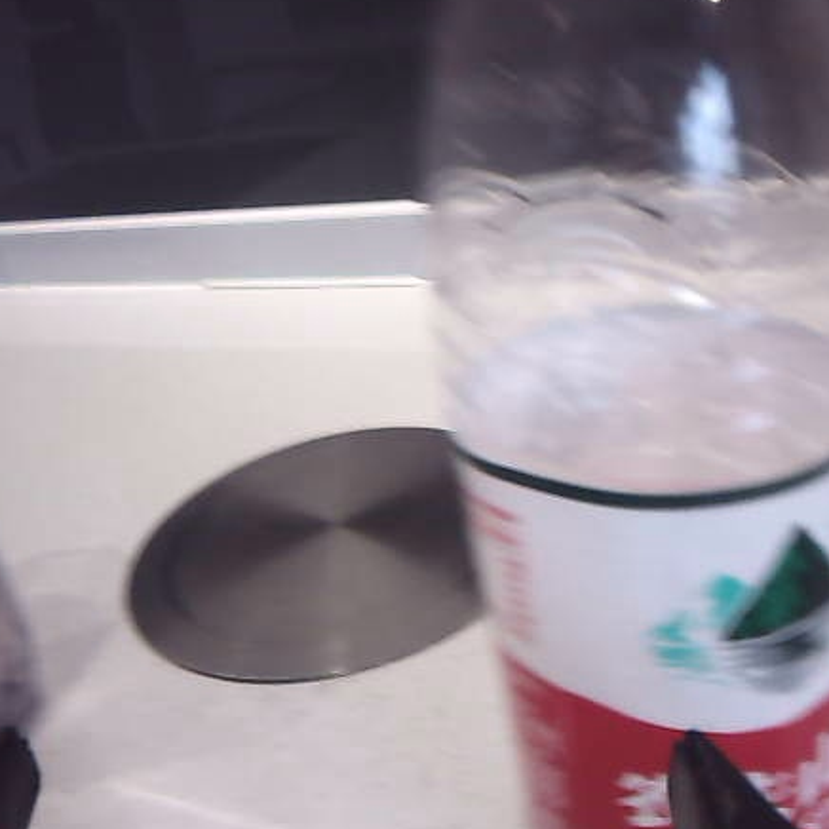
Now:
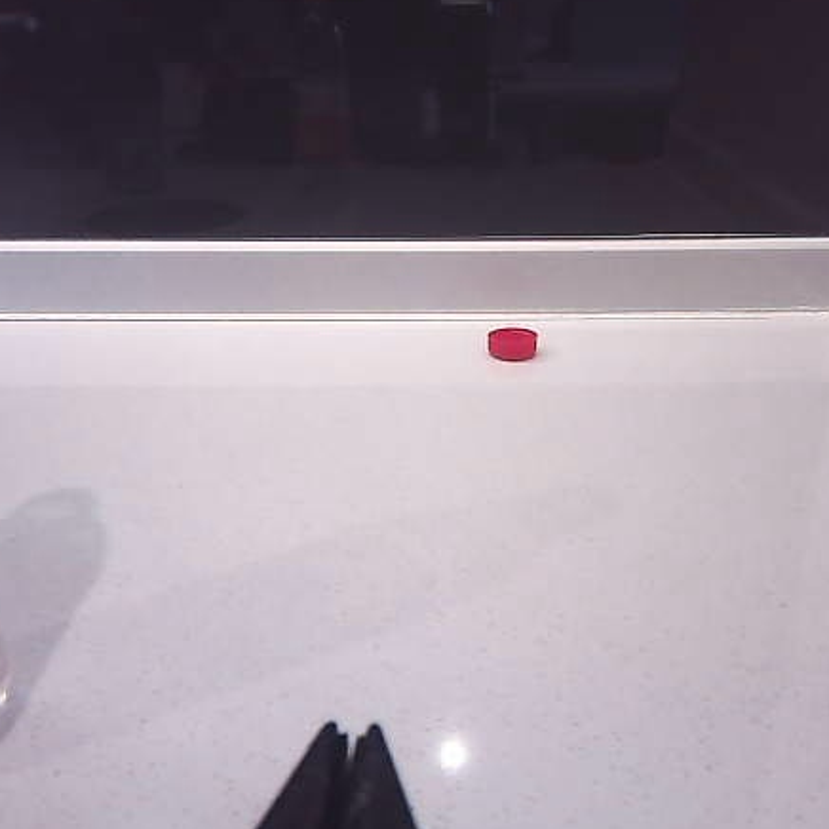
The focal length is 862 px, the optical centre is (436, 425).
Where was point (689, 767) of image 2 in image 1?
out of view
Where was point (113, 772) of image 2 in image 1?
out of view
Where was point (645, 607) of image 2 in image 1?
out of view
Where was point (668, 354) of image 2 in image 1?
out of view
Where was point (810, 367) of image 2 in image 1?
out of view
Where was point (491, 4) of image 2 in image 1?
out of view
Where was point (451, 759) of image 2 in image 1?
out of view
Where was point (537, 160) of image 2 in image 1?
out of view
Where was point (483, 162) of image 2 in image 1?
out of view
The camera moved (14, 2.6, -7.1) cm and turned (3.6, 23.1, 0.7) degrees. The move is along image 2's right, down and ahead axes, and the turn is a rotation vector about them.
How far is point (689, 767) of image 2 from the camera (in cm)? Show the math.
Match in image 1: out of view, so can't triangulate
Depth by eye ≈ 25.2 cm
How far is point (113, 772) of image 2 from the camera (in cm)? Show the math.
Match in image 1: out of view, so can't triangulate
Depth by eye ≈ 25.0 cm
